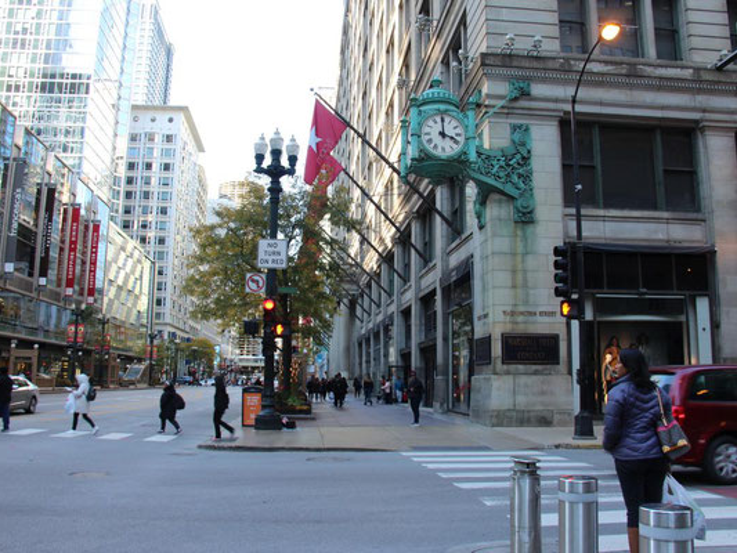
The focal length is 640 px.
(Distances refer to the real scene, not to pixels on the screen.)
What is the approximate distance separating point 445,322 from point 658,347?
8127 mm

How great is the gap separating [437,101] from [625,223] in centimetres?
728

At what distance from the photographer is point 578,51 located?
21414 millimetres

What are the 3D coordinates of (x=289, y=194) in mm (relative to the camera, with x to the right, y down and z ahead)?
(-3763, -3927, 30410)

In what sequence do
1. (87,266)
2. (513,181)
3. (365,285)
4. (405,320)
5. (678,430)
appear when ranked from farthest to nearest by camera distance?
1. (87,266)
2. (365,285)
3. (405,320)
4. (513,181)
5. (678,430)

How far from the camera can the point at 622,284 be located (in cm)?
2021

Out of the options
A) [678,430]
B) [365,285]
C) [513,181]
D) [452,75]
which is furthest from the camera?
[365,285]

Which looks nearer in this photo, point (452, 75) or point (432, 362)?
point (452, 75)

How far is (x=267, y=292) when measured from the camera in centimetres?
1768

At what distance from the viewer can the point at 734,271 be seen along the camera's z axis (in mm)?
20225

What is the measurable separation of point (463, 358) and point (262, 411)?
8.21 m

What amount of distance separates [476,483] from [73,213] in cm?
6812

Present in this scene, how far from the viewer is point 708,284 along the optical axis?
20.5 metres

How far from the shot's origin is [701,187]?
20.9 metres

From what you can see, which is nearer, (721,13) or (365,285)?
(721,13)

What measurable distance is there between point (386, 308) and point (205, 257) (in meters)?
15.0

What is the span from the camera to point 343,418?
2389 cm

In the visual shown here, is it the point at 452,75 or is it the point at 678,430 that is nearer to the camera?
the point at 678,430

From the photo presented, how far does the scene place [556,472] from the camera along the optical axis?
10.8 meters

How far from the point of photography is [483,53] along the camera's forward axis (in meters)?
20.2

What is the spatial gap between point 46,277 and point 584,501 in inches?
2534

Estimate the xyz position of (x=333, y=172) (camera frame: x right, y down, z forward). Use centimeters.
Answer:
(-146, -440, 2687)

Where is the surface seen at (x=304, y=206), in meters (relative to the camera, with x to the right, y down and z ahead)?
(-3.05, -3.35, 30.55)
